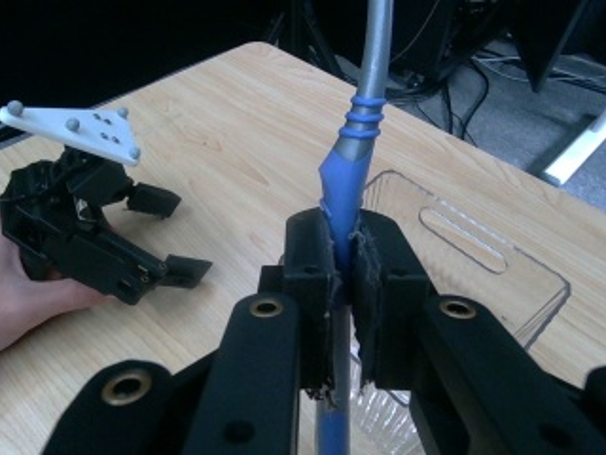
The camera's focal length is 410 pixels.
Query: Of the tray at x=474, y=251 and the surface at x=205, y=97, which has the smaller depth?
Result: Looks like the tray at x=474, y=251.
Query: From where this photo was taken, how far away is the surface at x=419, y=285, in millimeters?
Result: Its depth is about 75 mm.
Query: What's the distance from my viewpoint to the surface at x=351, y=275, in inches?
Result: Around 4.0 in.
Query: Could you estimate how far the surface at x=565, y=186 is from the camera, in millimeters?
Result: I'd say 1323 mm.
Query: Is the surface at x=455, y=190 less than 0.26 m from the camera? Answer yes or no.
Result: no
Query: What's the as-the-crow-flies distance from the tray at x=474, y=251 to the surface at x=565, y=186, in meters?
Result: Close to 1.341 m.
